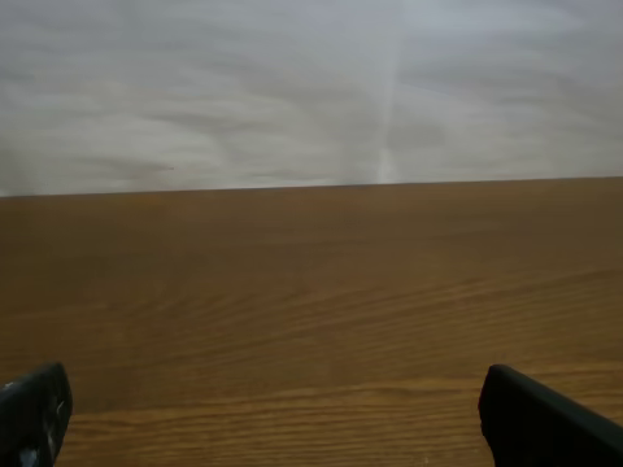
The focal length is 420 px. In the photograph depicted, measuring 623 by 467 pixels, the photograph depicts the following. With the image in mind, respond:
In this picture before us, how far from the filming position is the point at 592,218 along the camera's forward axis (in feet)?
2.034

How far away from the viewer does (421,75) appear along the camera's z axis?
2.017 ft

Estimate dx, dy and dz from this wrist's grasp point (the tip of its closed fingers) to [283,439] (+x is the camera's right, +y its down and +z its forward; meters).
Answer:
(-0.010, 0.101, 0.182)

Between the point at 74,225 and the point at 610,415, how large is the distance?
566mm

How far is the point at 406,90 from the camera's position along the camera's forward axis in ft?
2.033

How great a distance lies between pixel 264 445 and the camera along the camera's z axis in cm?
27.2

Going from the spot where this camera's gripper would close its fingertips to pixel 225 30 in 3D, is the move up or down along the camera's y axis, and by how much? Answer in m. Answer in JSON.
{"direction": "up", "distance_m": 0.295}

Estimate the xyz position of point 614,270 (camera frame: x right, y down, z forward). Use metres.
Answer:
(0.338, 0.042, 0.500)

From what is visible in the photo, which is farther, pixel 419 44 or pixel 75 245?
pixel 419 44

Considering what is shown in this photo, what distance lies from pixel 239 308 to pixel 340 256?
14.5 cm

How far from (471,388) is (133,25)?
1.749 feet

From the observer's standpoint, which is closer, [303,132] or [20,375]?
[20,375]

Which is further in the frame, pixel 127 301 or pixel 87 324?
pixel 127 301

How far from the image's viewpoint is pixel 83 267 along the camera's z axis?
430mm

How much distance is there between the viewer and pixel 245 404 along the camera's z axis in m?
0.299

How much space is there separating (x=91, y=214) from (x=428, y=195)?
1.600ft

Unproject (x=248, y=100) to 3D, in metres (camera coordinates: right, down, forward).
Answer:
(-0.088, -0.184, 0.577)

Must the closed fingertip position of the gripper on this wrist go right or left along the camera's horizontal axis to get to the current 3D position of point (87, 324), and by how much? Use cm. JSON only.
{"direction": "left", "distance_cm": 19.0}

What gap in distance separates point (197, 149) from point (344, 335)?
0.362 m

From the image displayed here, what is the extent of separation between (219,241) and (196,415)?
0.243m

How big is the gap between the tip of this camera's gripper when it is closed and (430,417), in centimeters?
24.5

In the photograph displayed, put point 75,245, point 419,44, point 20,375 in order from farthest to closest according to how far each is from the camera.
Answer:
point 419,44, point 75,245, point 20,375

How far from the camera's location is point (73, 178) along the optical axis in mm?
569

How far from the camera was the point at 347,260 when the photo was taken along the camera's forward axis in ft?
1.578

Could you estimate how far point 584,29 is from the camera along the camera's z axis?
2.081 ft

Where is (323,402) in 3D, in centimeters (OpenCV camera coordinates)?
(0.8, 12.3, 30.6)

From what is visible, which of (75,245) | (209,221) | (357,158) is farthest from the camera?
(357,158)
